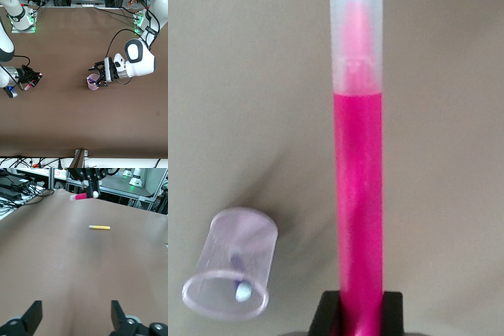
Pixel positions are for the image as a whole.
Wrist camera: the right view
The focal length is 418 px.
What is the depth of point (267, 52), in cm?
37.4
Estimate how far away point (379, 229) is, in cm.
13.6
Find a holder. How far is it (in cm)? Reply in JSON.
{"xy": [236, 266], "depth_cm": 44.3}
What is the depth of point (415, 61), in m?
0.39
